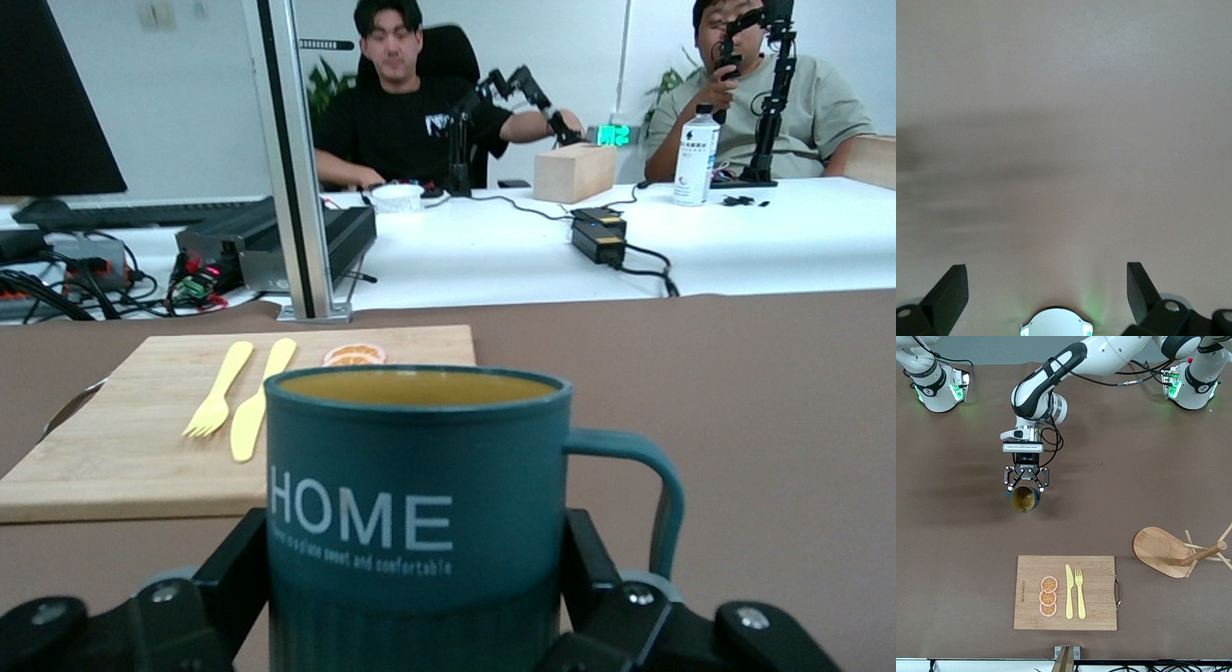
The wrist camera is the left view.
The camera's distance to the surface at 789,60 comes out to 1.201 m.
Measured from the camera, the farther of the surface at 556,337 and the surface at 858,443 is the surface at 556,337.
The cup at 419,520 is at a depth of 0.107 m.
Of the surface at 304,115 and the surface at 661,569, the more distant from the viewpoint is the surface at 304,115.
The photo places the surface at 17,325 at a depth of 0.630 m.
